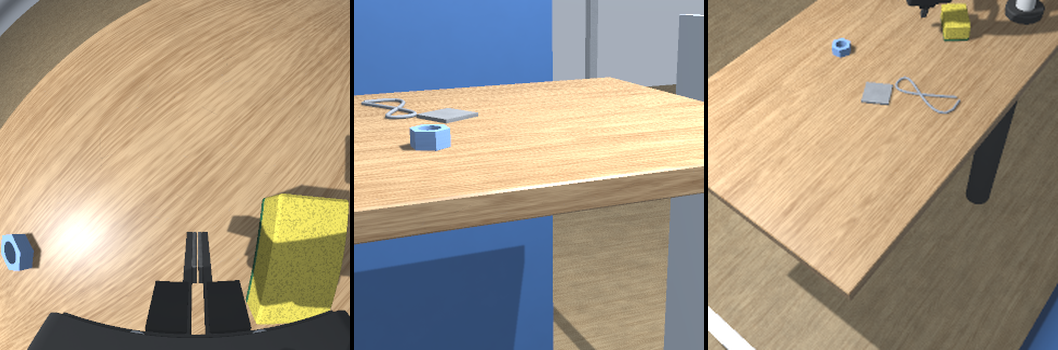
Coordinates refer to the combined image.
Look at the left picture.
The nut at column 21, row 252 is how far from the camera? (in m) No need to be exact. 0.15 m.
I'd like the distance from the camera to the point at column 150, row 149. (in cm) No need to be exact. 16 cm.
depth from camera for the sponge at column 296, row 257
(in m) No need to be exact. 0.09 m.
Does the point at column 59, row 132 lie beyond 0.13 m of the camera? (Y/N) Y.
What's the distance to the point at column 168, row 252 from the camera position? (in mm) 147 mm.
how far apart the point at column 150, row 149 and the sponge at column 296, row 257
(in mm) 136 mm.
